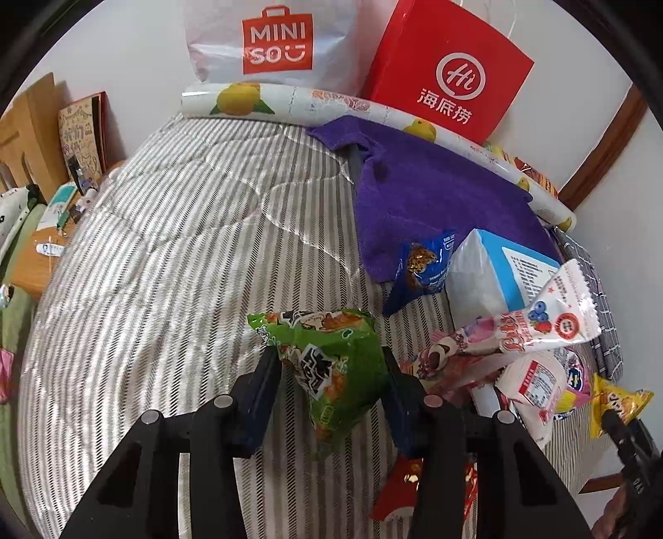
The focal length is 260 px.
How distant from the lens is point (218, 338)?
13.4cm

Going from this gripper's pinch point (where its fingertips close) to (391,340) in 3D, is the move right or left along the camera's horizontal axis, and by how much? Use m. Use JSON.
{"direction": "right", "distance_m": 0.043}

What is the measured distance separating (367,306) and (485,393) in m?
0.10

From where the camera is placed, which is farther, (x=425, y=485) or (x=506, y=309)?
(x=506, y=309)

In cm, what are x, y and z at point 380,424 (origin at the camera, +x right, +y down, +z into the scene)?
(3.1, 7.8, 12.9)

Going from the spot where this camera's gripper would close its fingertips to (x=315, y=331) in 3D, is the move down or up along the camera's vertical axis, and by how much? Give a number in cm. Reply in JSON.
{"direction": "up", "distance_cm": 1.7}

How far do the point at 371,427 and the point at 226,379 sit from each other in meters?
0.09

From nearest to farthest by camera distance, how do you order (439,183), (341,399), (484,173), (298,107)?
(341,399) < (298,107) < (439,183) < (484,173)

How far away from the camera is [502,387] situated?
0.10 meters

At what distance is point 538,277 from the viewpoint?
0.15 metres

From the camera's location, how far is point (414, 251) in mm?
155

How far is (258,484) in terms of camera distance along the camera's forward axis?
98 millimetres

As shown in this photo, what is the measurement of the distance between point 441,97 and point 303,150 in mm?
246

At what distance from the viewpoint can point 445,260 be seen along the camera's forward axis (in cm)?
16.5

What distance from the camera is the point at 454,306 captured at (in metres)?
0.18

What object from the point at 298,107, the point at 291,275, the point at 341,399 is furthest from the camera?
the point at 298,107

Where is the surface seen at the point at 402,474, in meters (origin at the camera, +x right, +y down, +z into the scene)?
(0.042, 0.102, 0.108)

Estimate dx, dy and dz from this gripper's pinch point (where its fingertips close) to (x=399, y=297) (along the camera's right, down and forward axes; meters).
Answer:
(0.049, -0.028, 0.035)

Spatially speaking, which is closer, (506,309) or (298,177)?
(506,309)

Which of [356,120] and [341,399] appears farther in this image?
[356,120]

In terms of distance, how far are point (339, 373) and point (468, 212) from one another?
11.38 inches

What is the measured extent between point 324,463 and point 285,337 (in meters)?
0.07

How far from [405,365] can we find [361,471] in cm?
7.1

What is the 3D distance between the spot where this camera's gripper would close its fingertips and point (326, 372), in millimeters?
40

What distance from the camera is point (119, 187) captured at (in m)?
0.17

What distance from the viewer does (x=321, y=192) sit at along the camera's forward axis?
0.23 meters

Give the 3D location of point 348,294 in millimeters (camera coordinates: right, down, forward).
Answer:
(15, 5, 173)
